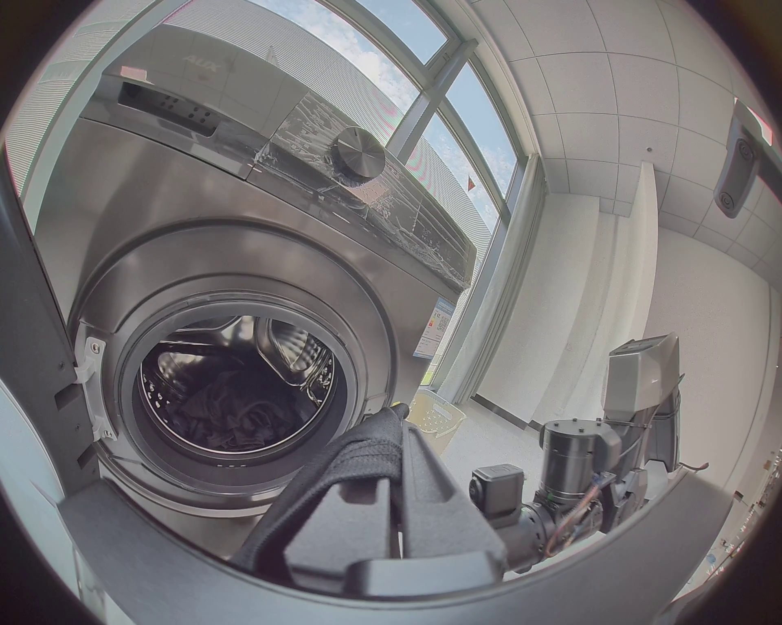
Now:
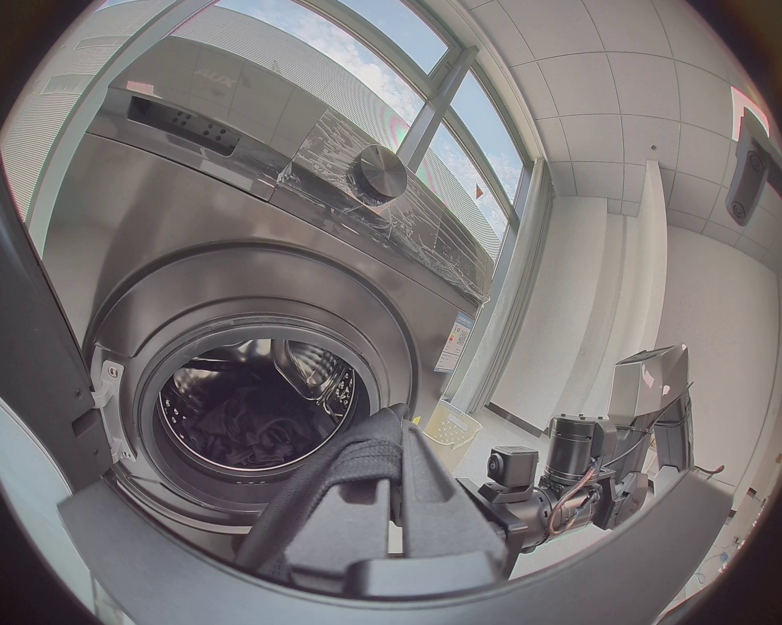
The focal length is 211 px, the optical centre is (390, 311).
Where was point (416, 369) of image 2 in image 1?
[395, 354]
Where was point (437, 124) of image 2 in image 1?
[430, 114]
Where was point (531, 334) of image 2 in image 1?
[519, 327]
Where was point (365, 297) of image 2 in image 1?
[341, 277]
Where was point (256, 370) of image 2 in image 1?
[239, 355]
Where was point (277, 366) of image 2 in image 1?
[260, 351]
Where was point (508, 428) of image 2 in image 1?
[494, 420]
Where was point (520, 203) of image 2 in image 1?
[512, 197]
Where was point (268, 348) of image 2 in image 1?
[250, 332]
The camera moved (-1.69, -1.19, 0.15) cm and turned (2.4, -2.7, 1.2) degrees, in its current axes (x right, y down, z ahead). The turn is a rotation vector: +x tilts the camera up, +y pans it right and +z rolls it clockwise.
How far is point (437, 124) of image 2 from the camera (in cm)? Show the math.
Same point in image 1: (430, 114)
Lens distortion: too large to triangulate
Estimated depth ≈ 94.1 cm
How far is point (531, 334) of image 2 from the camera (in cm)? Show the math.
Same point in image 1: (519, 327)
Lens distortion: too large to triangulate
Estimated depth ≈ 207.5 cm
